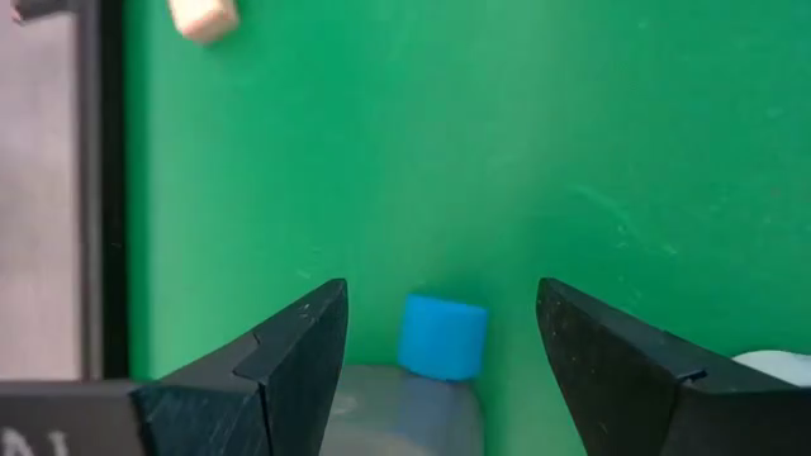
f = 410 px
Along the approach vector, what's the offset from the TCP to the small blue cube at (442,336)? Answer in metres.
0.051 metres more.

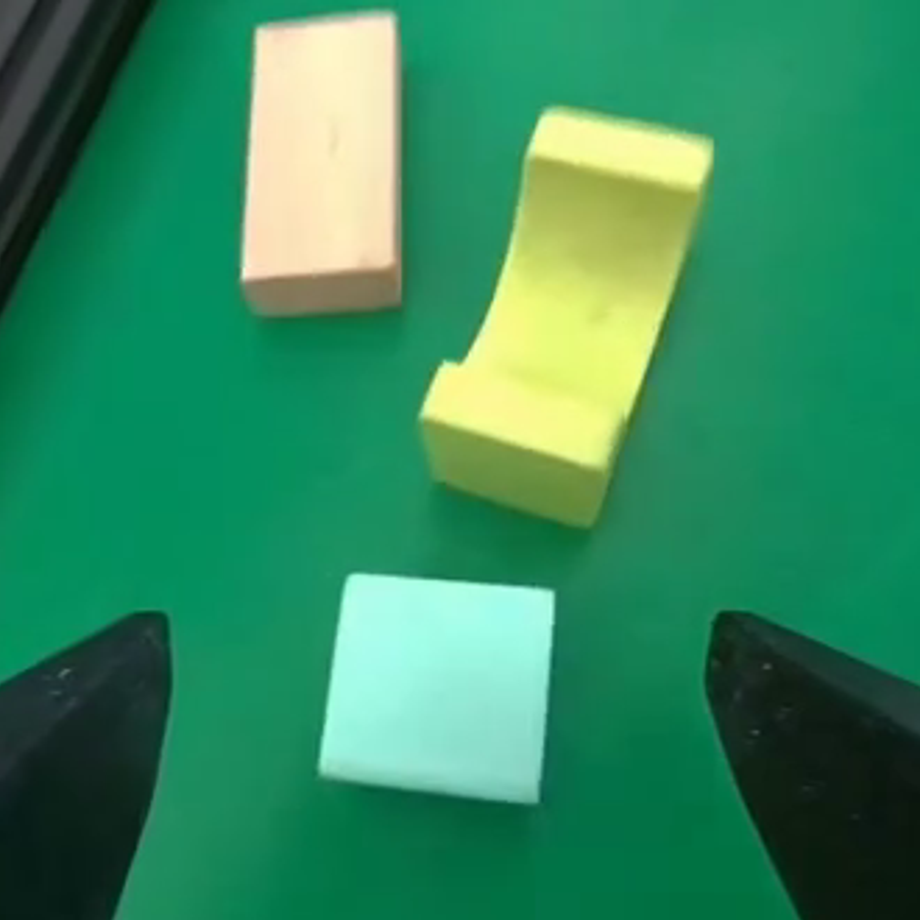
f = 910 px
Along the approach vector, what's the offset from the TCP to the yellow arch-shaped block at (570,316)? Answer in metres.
0.057 metres more.

